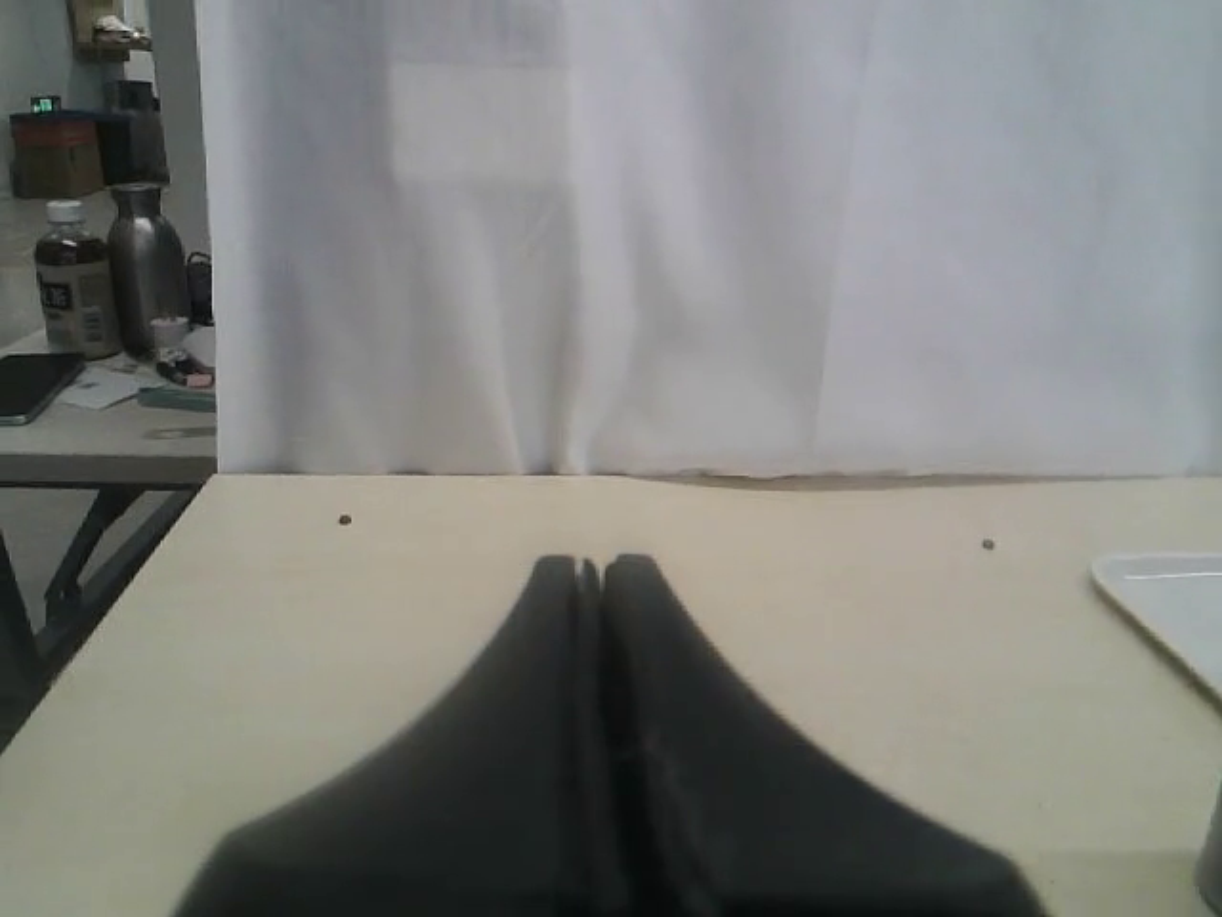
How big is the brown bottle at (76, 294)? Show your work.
Physical size ~ 16.2 cm
Edges: (63, 201), (86, 358)
Apparent size = sqrt((86 - 63)**2 + (358 - 201)**2) = 159 px
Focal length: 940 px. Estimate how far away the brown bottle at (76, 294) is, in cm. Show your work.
Distance = focal length * physical size / apparent size = 940 * 16.2 / 159 = 95.8 cm
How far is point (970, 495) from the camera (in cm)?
70.5
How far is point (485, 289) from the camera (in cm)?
66.0
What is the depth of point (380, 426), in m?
0.697
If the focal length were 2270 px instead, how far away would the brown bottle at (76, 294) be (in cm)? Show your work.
Distance = focal length * physical size / apparent size = 2270 * 16.2 / 159 = 231.3 cm
